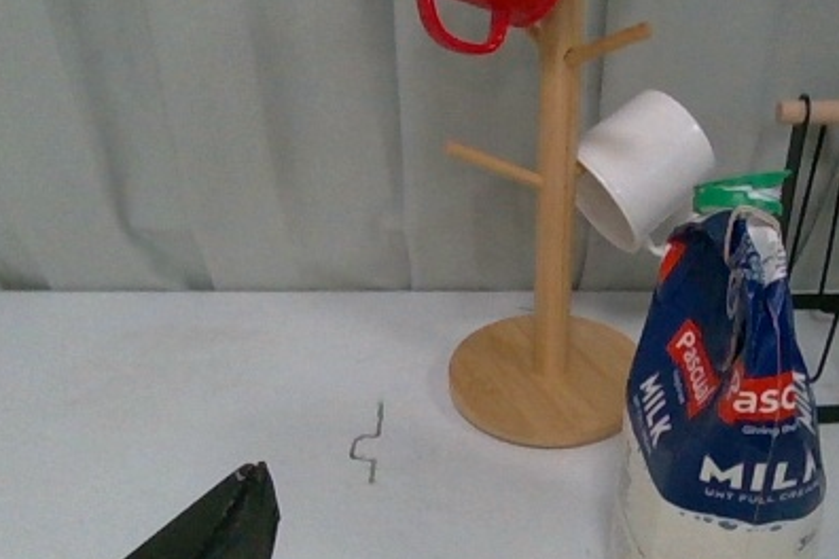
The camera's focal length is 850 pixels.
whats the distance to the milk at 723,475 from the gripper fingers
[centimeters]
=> approximately 19.0cm
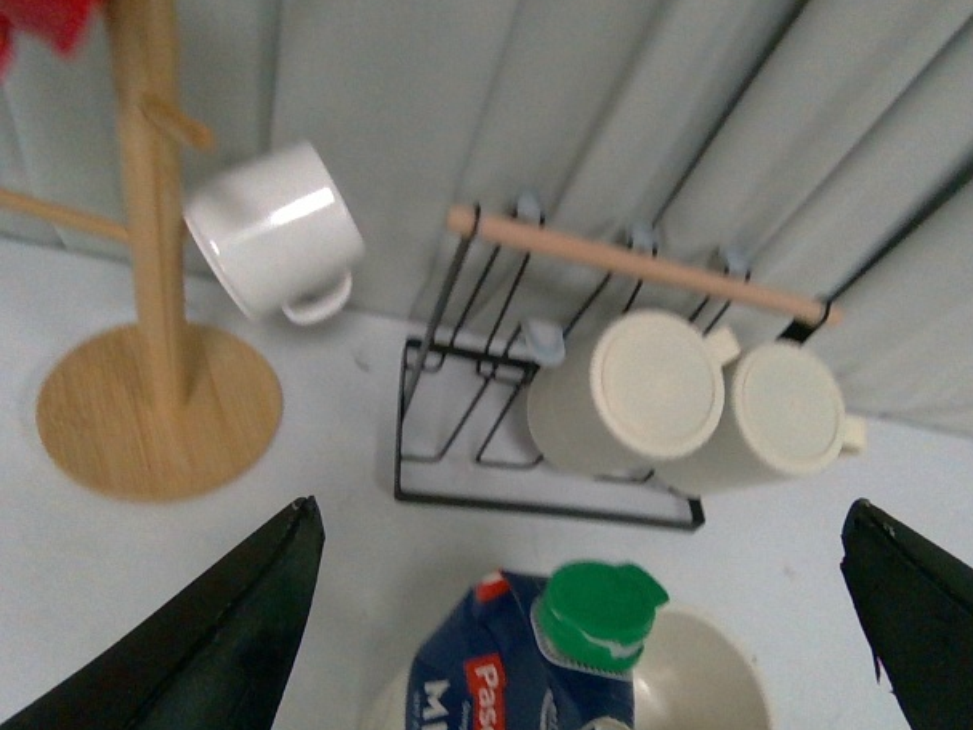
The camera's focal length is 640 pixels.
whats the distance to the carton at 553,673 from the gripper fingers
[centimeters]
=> approximately 8.3cm
